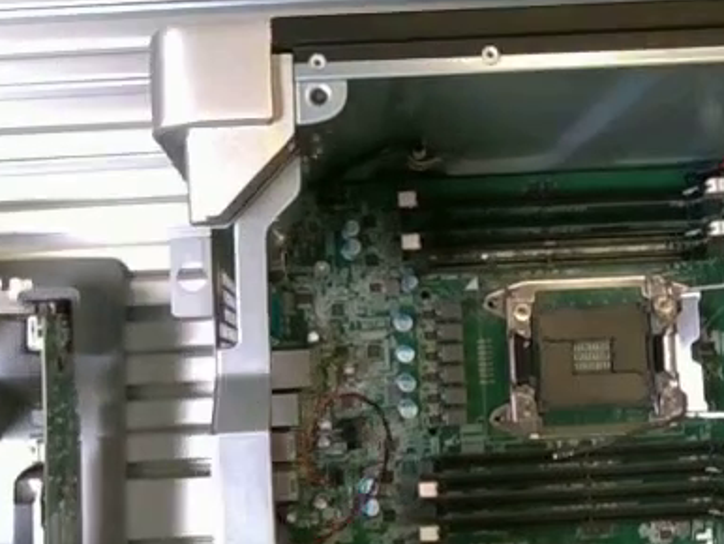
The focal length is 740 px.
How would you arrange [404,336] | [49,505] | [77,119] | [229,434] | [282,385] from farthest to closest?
[77,119] → [404,336] → [282,385] → [49,505] → [229,434]

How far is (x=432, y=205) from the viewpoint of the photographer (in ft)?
1.20

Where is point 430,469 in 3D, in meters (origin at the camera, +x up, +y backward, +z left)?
(-0.092, -0.338, -0.032)

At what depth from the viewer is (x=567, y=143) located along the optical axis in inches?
13.27

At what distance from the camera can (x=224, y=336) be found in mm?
223

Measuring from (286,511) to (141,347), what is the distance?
0.11 meters

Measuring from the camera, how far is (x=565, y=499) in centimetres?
35.3

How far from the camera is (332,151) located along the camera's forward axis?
0.31 meters

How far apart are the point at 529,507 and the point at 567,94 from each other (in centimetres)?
19.6

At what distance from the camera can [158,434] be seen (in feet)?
1.20

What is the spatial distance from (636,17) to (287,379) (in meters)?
0.19

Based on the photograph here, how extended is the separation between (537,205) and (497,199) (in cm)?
2.0

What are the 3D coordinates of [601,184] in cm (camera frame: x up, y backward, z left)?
(4.2, -37.7, -11.7)

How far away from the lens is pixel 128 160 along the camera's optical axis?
38.8cm

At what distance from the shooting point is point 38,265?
372 mm

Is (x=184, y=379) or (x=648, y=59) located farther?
(x=184, y=379)

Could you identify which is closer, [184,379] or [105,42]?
[184,379]

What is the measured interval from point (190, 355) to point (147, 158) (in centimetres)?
10.6

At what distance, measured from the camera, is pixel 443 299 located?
366 millimetres

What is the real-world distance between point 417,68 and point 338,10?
0.644 ft

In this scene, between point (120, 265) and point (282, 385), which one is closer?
point (282, 385)

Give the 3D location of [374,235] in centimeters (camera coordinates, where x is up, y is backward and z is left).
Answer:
(1.7, -36.8, -0.6)

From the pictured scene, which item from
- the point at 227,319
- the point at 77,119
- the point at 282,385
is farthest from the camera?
the point at 77,119
